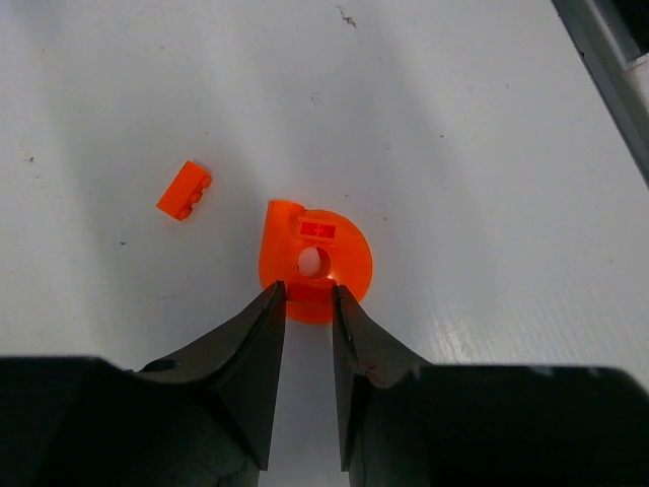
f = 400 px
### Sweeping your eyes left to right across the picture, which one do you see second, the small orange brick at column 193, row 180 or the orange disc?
the orange disc

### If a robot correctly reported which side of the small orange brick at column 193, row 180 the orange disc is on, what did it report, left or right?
right

